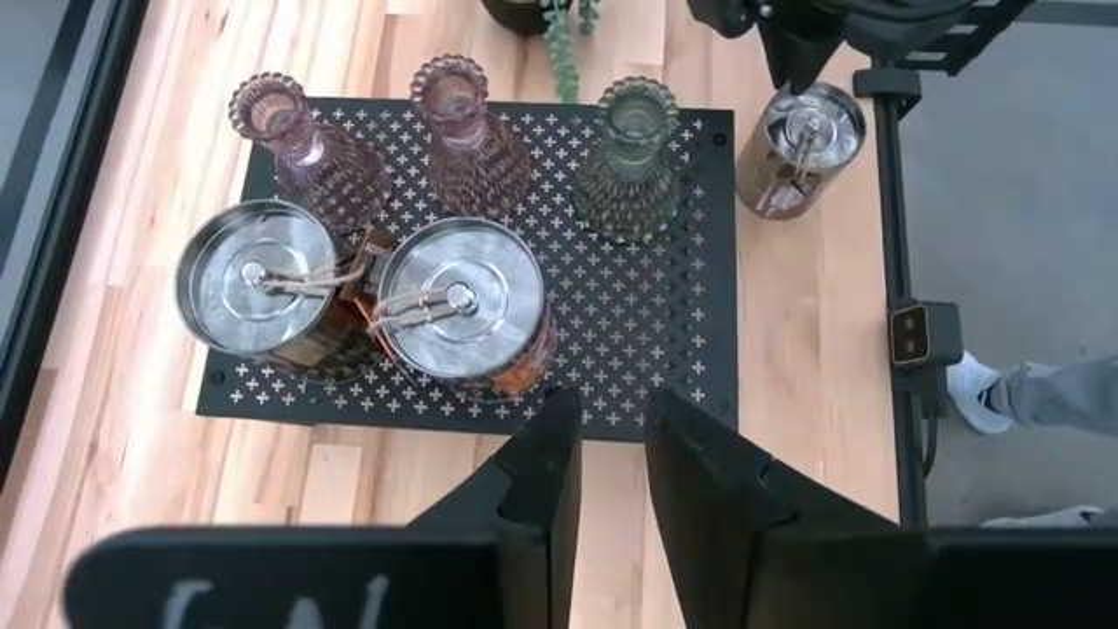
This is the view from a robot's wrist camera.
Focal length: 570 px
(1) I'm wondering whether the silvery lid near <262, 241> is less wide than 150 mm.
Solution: Yes.
